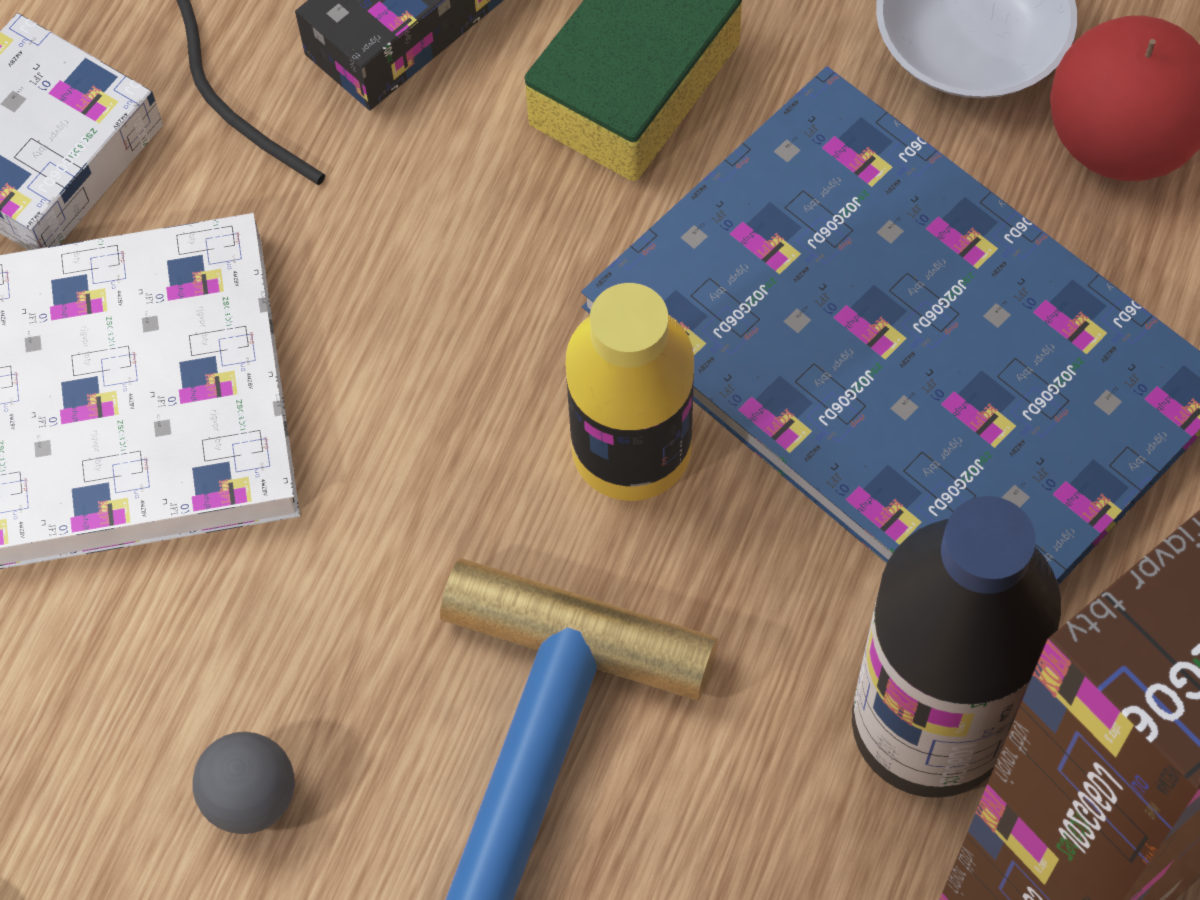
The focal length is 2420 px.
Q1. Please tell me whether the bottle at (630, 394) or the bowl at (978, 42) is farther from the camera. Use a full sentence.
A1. Comparing how far the bottle at (630, 394) and the bowl at (978, 42) are from the camera, the farther is the bowl.

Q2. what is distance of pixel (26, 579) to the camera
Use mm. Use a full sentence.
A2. The z-distance from the camera to pixel (26, 579) is 1008mm.

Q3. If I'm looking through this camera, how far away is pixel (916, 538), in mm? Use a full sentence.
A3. Pixel (916, 538) sits 856mm from the camera.

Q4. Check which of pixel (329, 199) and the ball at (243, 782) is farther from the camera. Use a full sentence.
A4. Given pixel (329, 199) and the ball at (243, 782), the farther one from the lens is pixel (329, 199).

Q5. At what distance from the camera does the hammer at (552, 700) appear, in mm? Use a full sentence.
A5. In this image, the depth of the hammer at (552, 700) is roughly 954mm.

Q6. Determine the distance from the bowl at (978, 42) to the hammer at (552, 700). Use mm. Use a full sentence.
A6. The distance separating the bowl at (978, 42) and the hammer at (552, 700) is roughly 377mm.

